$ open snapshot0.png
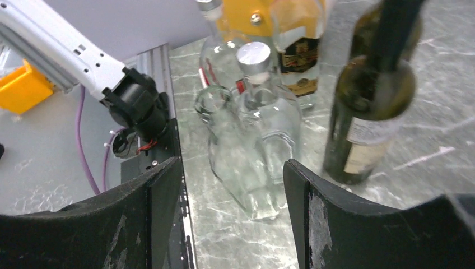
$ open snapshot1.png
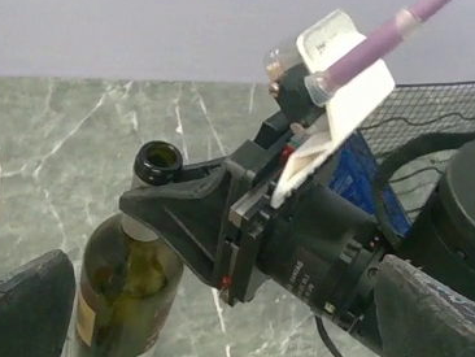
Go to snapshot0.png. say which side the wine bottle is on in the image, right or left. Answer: right
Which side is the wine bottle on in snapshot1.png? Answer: left
